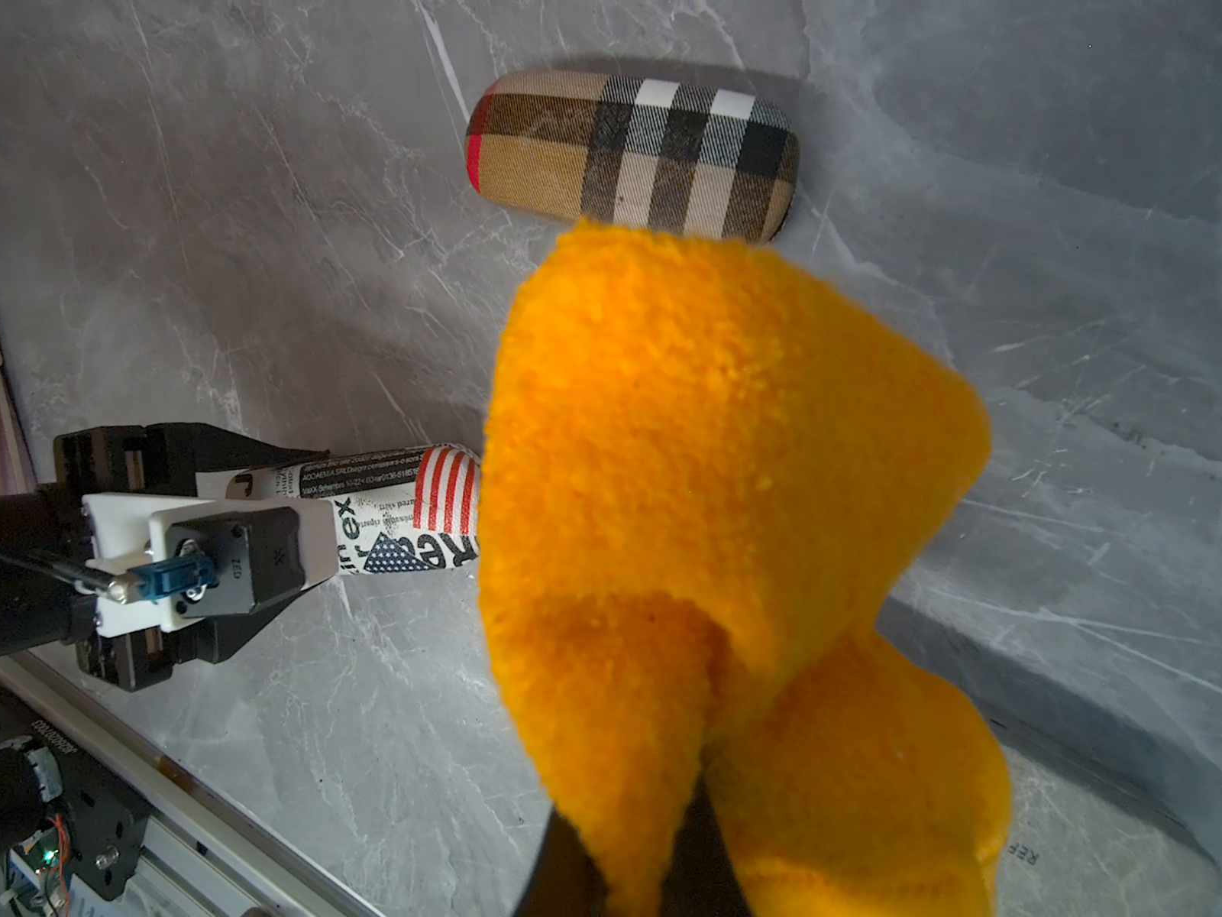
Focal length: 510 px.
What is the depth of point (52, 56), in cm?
38.3
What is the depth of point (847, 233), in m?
0.235
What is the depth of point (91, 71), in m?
0.371
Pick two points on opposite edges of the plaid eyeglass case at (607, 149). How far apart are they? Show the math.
Actual size ≈ 15.8 cm
Edge pixels: (467, 131), (795, 173)
Apparent size = √((795 − 467)² + (173 − 131)²) = 331 px
